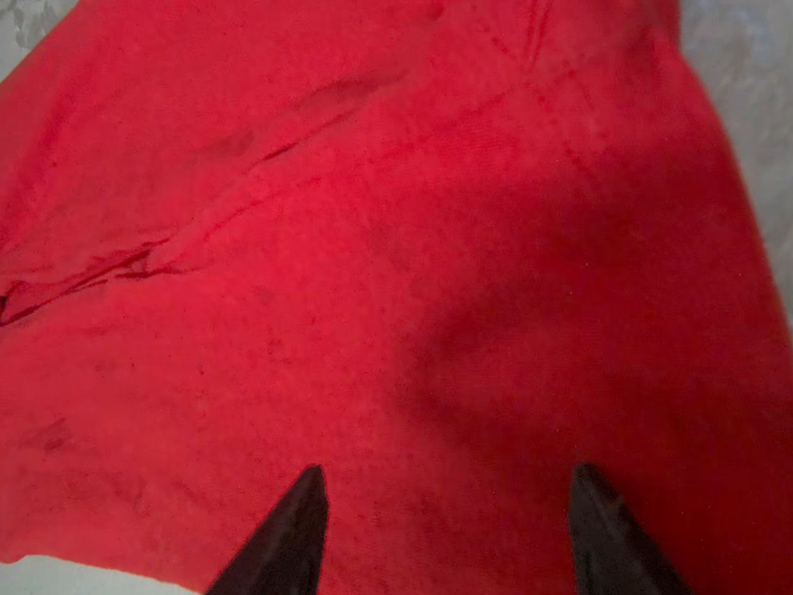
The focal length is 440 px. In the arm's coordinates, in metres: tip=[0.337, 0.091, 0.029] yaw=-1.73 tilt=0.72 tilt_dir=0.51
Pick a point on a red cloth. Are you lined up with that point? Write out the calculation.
Red cloth: at (341, 210)
Spot straight below the gripper: (471, 477)
Error right in the picture ~ -0.036 m
Error up in the picture ~ 0.063 m
Picture right, in the arm's axes = (cos(yaw), sin(yaw)) = (cos(-1.73), sin(-1.73)) = (-0.159, -0.987)
Picture up, in the arm's axes = (-sin(yaw), cos(yaw)) = (0.987, -0.159)
Move = error right * picture right + error up * picture up = -0.036 * (-0.159, -0.987) + 0.063 * (0.987, -0.159) = (0.068, 0.026) m
New position = tip + move = (0.337, 0.091) + (0.068, 0.026) = (0.405, 0.117) m
Length of the move = sqrt(0.068**2 + 0.026**2) = 0.073 m
Lined up (within 0.02 m)? 0.073 >= 0.02, so no
